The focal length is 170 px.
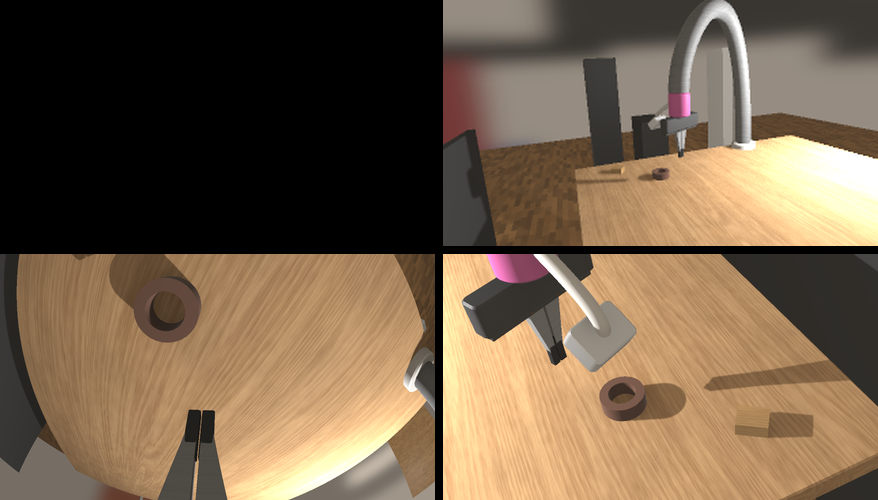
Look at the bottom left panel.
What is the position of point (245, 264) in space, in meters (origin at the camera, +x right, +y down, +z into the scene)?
(0.022, -0.087, 0.113)

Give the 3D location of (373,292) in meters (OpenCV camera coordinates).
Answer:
(0.165, -0.088, 0.111)

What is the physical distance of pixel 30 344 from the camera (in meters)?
0.144

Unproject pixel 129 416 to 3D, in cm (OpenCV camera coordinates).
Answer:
(-12.8, 5.9, 22.3)

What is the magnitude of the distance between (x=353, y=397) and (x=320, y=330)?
5.52 inches

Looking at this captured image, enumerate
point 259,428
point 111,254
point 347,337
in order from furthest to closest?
point 259,428 → point 347,337 → point 111,254

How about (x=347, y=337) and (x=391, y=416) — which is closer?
(x=347, y=337)

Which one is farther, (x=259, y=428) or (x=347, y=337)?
(x=259, y=428)

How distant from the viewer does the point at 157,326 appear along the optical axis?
0.130m

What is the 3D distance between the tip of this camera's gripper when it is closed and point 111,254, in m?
0.154

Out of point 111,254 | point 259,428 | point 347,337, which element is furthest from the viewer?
point 259,428

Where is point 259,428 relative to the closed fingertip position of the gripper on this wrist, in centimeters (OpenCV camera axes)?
(7.0, 4.9, 11.8)

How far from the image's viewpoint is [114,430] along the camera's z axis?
247 millimetres

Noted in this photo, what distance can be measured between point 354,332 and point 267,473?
343mm

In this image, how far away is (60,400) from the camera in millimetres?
211

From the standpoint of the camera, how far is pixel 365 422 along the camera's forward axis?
24.3cm

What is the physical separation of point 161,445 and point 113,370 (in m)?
0.154

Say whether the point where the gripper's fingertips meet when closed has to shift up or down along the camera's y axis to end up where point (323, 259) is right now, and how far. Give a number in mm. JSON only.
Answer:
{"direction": "up", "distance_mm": 126}

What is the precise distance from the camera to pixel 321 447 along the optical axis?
0.284 metres

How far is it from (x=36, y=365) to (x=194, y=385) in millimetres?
269

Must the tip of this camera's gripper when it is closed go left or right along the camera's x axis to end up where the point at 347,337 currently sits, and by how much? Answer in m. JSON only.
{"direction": "right", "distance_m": 0.152}

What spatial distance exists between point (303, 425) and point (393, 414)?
0.272 m

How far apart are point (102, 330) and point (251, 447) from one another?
0.267 meters

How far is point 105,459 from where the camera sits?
33.3 centimetres

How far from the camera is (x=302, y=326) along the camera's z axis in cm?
14.3

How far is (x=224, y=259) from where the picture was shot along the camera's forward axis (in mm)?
111
